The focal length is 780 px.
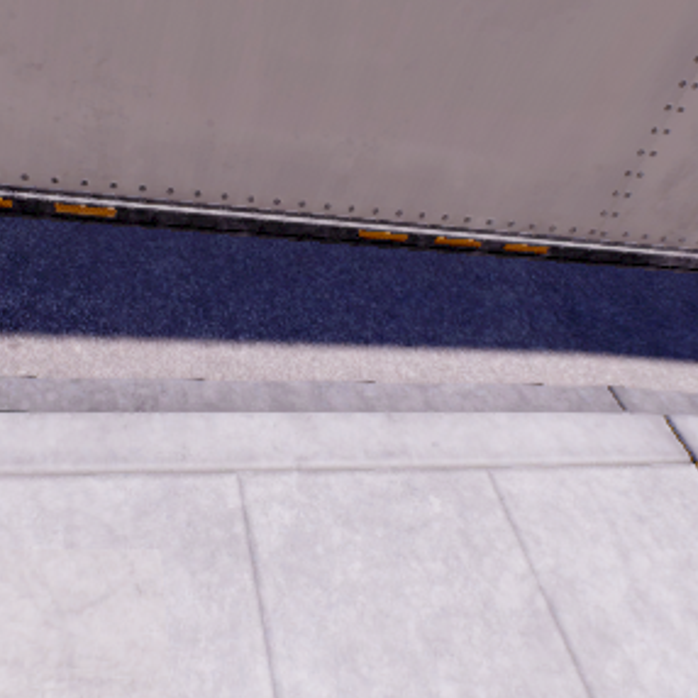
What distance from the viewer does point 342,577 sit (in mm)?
3370

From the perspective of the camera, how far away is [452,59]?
3.13 m

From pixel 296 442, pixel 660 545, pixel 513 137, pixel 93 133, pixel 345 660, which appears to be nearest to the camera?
pixel 93 133

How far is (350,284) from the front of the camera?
5191 millimetres

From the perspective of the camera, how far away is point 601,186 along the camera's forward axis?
152 inches

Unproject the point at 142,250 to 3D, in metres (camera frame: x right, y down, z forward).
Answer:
(-1.33, -0.65, 4.83)

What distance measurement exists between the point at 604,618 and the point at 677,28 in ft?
8.25

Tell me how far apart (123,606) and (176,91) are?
1965mm

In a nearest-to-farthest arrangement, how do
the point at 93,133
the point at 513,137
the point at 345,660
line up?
the point at 93,133 → the point at 345,660 → the point at 513,137

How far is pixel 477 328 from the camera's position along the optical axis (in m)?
5.24

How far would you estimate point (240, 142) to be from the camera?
3.15 metres

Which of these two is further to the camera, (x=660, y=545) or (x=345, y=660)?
(x=660, y=545)

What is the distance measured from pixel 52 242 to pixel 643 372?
3.93 meters

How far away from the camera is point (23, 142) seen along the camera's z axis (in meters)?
2.89

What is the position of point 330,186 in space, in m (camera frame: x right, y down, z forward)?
(-0.09, -0.74, 3.44)

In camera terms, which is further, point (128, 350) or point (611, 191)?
point (128, 350)

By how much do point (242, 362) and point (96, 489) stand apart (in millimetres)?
1321

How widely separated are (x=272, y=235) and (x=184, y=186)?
0.50m

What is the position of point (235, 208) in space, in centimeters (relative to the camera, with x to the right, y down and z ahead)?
(-52, -64, 339)

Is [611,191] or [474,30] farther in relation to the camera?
[611,191]

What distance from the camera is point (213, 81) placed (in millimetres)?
2919

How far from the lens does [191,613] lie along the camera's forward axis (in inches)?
120

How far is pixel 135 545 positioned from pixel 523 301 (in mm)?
3380
